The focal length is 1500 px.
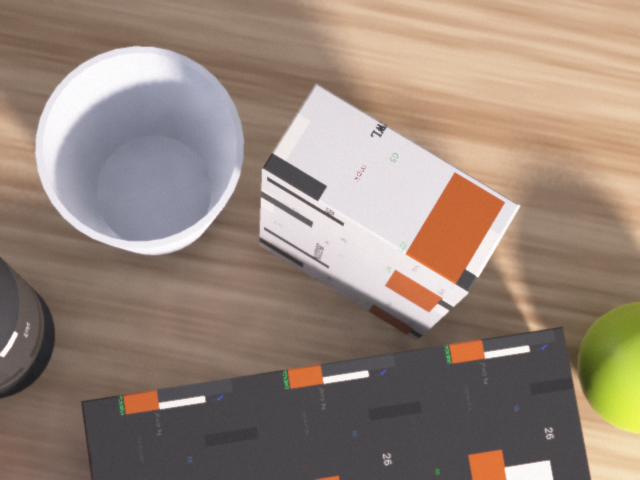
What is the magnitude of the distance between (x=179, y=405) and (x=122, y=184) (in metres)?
0.130

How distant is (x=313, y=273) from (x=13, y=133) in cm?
16.4

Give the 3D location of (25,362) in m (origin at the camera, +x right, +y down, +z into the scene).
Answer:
(-0.130, 0.054, 0.662)

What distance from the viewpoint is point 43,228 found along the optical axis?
2.391ft

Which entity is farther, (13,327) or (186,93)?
(186,93)

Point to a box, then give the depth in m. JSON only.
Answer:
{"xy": [377, 214], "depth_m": 0.557}

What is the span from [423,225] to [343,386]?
126 millimetres

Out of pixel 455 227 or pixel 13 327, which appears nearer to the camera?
pixel 455 227

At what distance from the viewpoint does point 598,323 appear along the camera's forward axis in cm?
69.8

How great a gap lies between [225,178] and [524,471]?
7.28 inches

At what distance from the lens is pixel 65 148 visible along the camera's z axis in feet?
2.196

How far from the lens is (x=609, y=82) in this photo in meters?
0.755

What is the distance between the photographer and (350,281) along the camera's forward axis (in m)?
0.678

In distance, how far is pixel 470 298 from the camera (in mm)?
733

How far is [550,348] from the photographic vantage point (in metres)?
0.666

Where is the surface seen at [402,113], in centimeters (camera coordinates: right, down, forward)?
(4.1, -6.3, 74.7)

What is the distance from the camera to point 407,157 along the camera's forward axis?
1.842 ft

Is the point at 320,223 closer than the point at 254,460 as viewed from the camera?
Yes
